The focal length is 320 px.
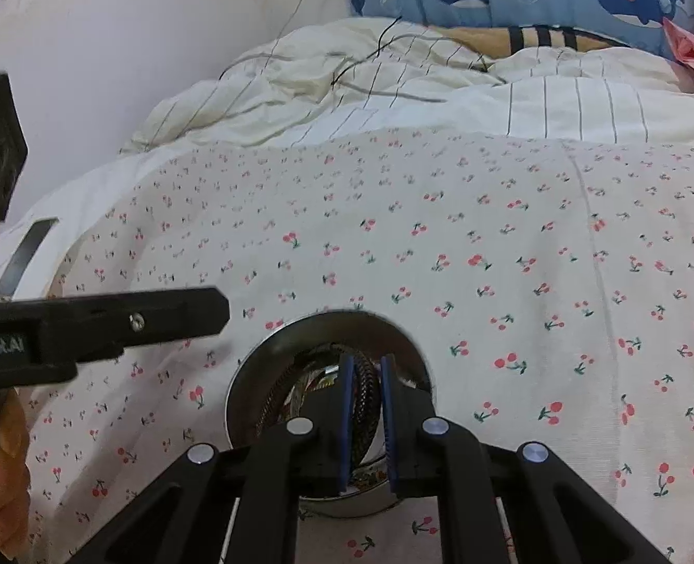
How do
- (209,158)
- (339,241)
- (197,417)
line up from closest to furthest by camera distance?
(197,417) → (339,241) → (209,158)

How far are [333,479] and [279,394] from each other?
0.102m

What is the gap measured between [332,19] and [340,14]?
3.0 centimetres

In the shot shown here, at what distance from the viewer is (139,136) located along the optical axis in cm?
55.0

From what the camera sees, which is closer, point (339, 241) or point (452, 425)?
point (452, 425)

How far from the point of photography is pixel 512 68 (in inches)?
20.46

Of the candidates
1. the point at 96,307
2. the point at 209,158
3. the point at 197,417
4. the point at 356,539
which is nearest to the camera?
the point at 96,307

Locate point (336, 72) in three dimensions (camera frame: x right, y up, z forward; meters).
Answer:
(-0.031, 0.471, 0.610)

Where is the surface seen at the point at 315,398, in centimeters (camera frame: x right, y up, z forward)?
(-1.0, -3.6, 9.5)

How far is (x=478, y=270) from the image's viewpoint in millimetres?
215

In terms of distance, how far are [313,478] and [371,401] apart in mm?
46

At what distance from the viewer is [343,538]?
11.6 centimetres

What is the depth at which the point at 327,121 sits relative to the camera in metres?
0.557

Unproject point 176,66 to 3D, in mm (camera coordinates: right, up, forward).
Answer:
(-458, 562, 611)

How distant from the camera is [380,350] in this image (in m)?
0.162

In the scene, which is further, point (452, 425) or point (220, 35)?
point (220, 35)

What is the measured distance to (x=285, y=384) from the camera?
165mm

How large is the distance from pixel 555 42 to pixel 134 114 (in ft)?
3.445

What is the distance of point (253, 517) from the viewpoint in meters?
0.048

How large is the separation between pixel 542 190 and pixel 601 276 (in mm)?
111

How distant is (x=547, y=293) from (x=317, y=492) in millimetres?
179

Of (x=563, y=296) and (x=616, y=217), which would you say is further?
(x=616, y=217)

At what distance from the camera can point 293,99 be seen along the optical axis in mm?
636
